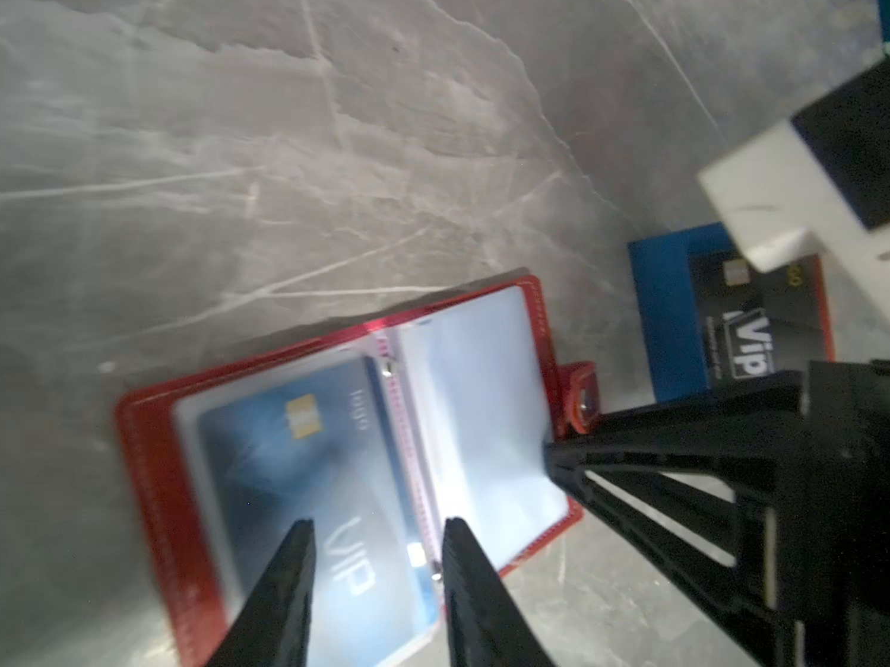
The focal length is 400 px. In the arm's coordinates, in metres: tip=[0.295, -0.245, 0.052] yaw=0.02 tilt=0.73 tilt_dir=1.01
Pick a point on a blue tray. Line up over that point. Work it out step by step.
Blue tray: at (662, 313)
Going straight down, the gripper lands at: (382, 543)
Error right in the picture: about 0.174 m
Error up in the picture: about 0.065 m
Picture right, in the arm's axes = (cos(yaw), sin(yaw)) = (cos(0.02), sin(0.02)) = (1.000, 0.020)
Picture up, in the arm's axes = (-sin(yaw), cos(yaw)) = (-0.020, 1.000)
Move = error right * picture right + error up * picture up = 0.174 * (1.000, 0.020) + 0.065 * (-0.020, 1.000) = (0.173, 0.068) m
Target = tip + move = (0.295, -0.245) + (0.173, 0.068) = (0.468, -0.177) m
Distance to move = sqrt(0.173^2 + 0.068^2) = 0.186 m
Already lined up (within 0.02 m)? 0.186 >= 0.02, so no
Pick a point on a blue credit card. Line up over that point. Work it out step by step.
Blue credit card: at (291, 467)
Going straight down, the gripper lands at: (382, 543)
Error right in the picture: about -0.014 m
Error up in the picture: about 0.011 m
Picture right, in the arm's axes = (cos(yaw), sin(yaw)) = (cos(0.02), sin(0.02)) = (1.000, 0.020)
Picture up, in the arm's axes = (-sin(yaw), cos(yaw)) = (-0.020, 1.000)
Move = error right * picture right + error up * picture up = -0.014 * (1.000, 0.020) + 0.011 * (-0.020, 1.000) = (-0.014, 0.011) m
Target = tip + move = (0.295, -0.245) + (-0.014, 0.011) = (0.281, -0.234) m
Distance to move = sqrt((-0.014)^2 + 0.011^2) = 0.018 m
Already lined up (within 0.02 m)? 0.018 < 0.02, so yes
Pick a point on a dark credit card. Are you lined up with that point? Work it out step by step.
Dark credit card: at (742, 318)
Going straight down, the gripper lands at: (382, 543)
Error right in the picture: about 0.194 m
Error up in the picture: about 0.060 m
Picture right, in the arm's axes = (cos(yaw), sin(yaw)) = (cos(0.02), sin(0.02)) = (1.000, 0.020)
Picture up, in the arm's axes = (-sin(yaw), cos(yaw)) = (-0.020, 1.000)
Move = error right * picture right + error up * picture up = 0.194 * (1.000, 0.020) + 0.060 * (-0.020, 1.000) = (0.193, 0.064) m
Target = tip + move = (0.295, -0.245) + (0.193, 0.064) = (0.488, -0.181) m
Distance to move = sqrt(0.193^2 + 0.064^2) = 0.203 m
Lined up (within 0.02 m)? 0.203 >= 0.02, so no
